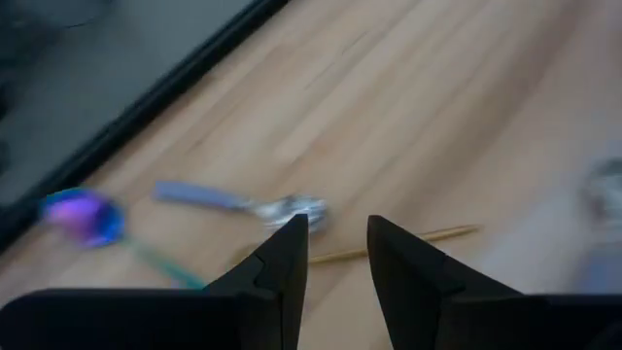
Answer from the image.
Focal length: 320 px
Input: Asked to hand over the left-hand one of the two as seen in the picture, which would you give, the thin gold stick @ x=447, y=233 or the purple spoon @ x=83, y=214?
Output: the purple spoon
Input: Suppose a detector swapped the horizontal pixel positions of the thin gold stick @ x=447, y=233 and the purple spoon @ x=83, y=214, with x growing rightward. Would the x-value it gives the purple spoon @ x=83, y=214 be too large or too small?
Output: too large
